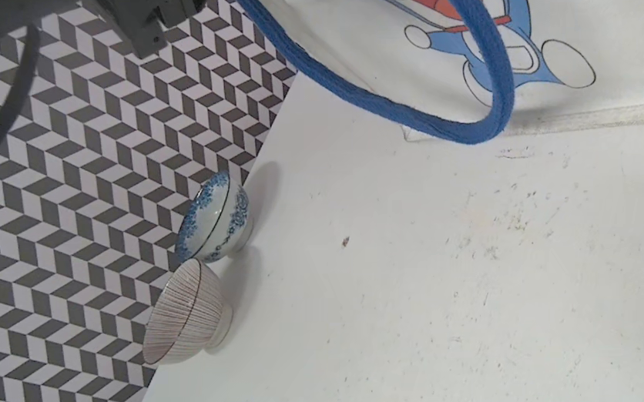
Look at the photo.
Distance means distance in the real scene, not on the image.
Now find how far the spot at (368, 332) is from the spot at (254, 276).

Roughly 0.224 m in a straight line.

Now find how far the spot at (286, 92) is from the spot at (166, 230).

Roughly 0.260 m in a straight line.

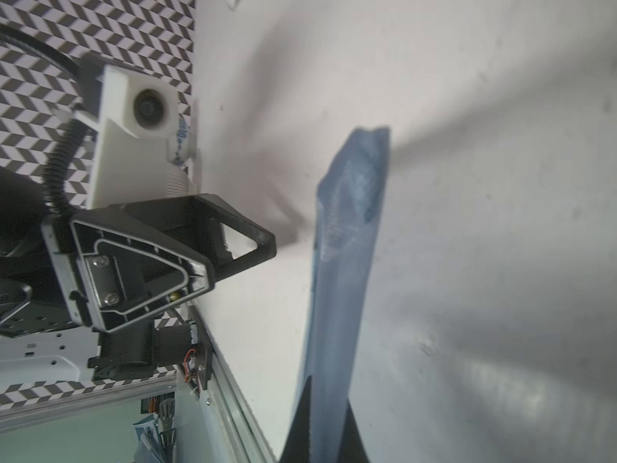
Now find how far the spot at (432, 333) is from the spot at (540, 255).

Roughly 0.042 m in a straight line.

Now find how far the spot at (277, 299) is from the spot at (253, 107).

Roughly 0.182 m in a straight line.

